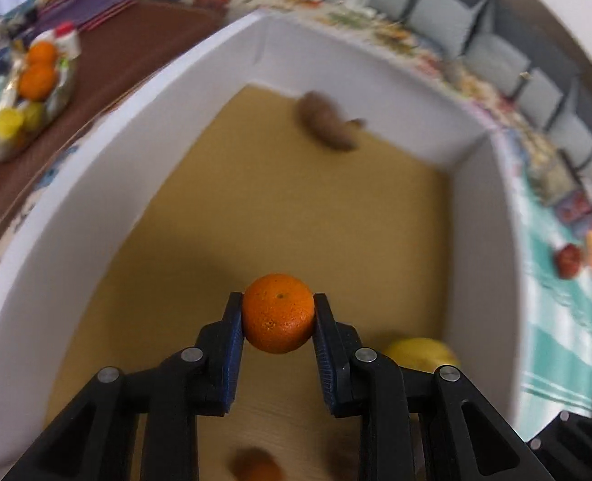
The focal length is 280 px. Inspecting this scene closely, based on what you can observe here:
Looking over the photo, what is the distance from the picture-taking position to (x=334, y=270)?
229 mm

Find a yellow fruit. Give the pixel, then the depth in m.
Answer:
(423, 353), 0.169 m

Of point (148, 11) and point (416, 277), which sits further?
point (148, 11)

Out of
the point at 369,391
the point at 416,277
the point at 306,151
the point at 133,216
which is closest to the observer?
the point at 369,391

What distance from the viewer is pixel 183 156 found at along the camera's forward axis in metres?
0.23

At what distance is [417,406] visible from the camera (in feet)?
0.22

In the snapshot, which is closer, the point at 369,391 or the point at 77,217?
the point at 369,391

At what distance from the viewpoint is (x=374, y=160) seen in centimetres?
29.8

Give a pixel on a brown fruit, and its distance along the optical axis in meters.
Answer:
[327,127], 0.266 meters

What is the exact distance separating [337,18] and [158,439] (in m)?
1.00

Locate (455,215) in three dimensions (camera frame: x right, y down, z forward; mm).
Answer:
(188, -27, 292)

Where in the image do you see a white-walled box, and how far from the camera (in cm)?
[52,219], 9.7 cm

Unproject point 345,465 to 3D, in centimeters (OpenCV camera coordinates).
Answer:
(4.2, 17.4, 16.4)

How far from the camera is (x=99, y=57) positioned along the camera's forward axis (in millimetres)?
373

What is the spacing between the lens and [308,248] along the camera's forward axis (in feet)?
0.76

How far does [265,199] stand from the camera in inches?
9.42

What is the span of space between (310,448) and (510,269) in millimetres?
207

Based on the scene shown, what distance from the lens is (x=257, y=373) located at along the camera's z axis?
18.1cm

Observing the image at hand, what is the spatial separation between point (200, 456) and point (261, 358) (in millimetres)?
89

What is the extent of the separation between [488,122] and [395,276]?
0.22m
